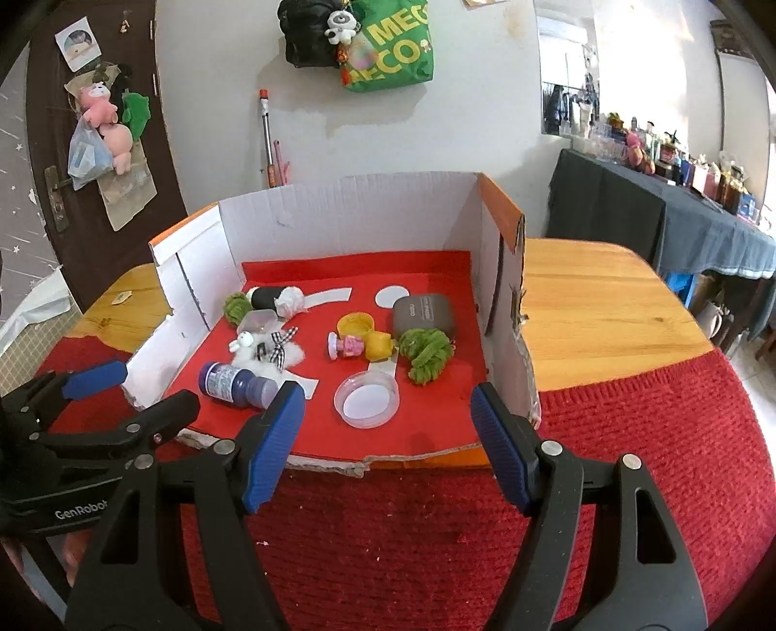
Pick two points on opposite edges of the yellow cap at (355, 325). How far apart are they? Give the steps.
Actual span ≈ 3.1 cm
Edges: (336, 325), (374, 325)
Span in pixels = 374 - 336 = 38 px
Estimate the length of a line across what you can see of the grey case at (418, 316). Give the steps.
Actual span ≈ 4.8 cm
Edges: (391, 317), (453, 316)
Span in pixels = sqrt((453 - 391)^2 + (317 - 316)^2) = 62 px
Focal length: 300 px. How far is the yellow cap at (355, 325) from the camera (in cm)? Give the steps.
Depth = focal length * actual span / span in pixels = 300 * 3.1 / 38 = 24.5 cm
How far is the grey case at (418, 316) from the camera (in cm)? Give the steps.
Depth = focal length * actual span / span in pixels = 300 * 4.8 / 62 = 23.2 cm
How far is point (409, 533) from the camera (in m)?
0.120
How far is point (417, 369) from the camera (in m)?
0.188
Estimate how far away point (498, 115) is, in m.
0.929
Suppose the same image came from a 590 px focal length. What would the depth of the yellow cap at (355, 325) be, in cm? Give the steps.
Depth = focal length * actual span / span in pixels = 590 * 3.1 / 38 = 48.1 cm
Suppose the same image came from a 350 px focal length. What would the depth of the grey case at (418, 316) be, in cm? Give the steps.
Depth = focal length * actual span / span in pixels = 350 * 4.8 / 62 = 27.1 cm
